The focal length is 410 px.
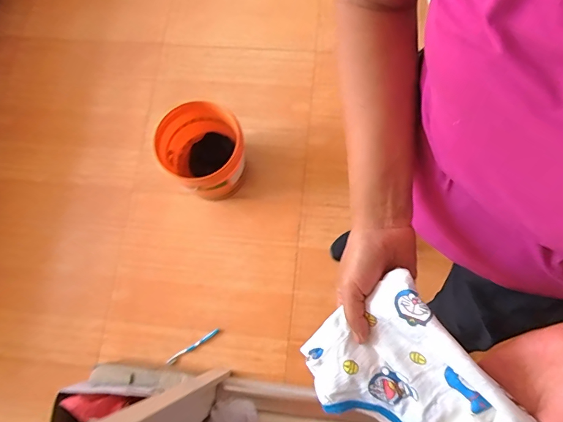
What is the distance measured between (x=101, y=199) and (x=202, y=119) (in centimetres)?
45.8

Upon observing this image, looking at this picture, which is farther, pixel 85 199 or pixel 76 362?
pixel 85 199

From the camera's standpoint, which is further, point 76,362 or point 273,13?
point 273,13

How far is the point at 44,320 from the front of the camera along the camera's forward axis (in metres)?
1.300

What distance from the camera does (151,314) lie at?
129.0 centimetres

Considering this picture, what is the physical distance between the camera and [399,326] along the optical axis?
1.261ft

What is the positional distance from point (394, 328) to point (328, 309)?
915 mm

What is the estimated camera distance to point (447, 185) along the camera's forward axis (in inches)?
15.93

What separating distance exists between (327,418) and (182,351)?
472 mm

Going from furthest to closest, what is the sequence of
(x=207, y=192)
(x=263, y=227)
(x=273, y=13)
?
(x=273, y=13)
(x=263, y=227)
(x=207, y=192)

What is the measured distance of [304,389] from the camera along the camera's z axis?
1.159 m

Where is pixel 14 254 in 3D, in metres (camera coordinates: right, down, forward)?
(-0.879, 0.142, 1.347)

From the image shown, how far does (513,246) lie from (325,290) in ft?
3.088

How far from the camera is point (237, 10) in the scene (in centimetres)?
169.1

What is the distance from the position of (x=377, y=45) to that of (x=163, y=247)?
44.96 inches

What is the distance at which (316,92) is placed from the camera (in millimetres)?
1479

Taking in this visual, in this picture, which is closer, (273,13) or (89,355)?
(89,355)

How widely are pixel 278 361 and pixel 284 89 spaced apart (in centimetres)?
93.7

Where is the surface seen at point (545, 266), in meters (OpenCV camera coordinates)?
(0.249, 0.053, 0.386)

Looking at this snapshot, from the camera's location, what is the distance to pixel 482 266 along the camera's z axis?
455 millimetres

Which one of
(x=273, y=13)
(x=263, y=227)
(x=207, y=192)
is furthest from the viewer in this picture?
(x=273, y=13)

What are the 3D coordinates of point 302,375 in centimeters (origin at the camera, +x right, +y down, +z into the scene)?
(6.1, 48.9, 121.7)

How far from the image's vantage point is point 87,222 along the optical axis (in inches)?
54.60
